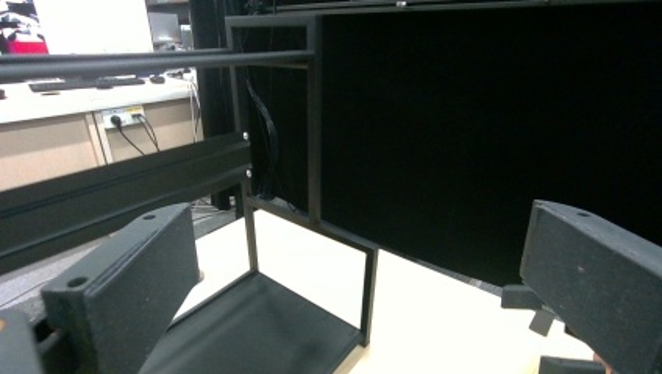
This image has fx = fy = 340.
Along the camera's viewing axis, point (456, 70) is 101.7 centimetres out.
The estimated depth of point (33, 47) from the camera is 158.3 centimetres.
The Euclidean distance from point (33, 47) to point (200, 282) measures 180.4 centimetres.
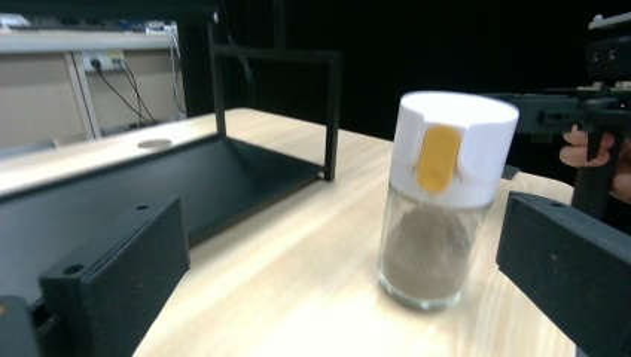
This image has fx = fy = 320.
Along the camera's viewing axis, point (508, 64) is 87.3 centimetres out.
The estimated depth of point (346, 287) from the camera is 22.1 centimetres.
The Euclidean distance from point (94, 188) to point (191, 332) measures 22.6 centimetres.
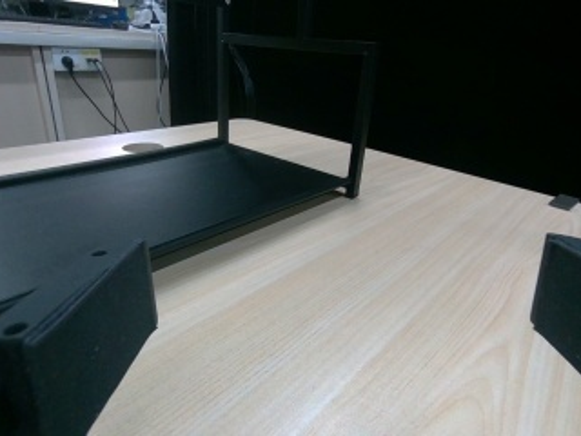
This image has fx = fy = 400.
Along the camera's viewing axis, point (66, 20) is 172.8 centimetres out.
The estimated depth of point (118, 206) from the camera is 32.0 centimetres.
The Euclidean distance from point (449, 146) to point (273, 398) measures 101.3 centimetres.
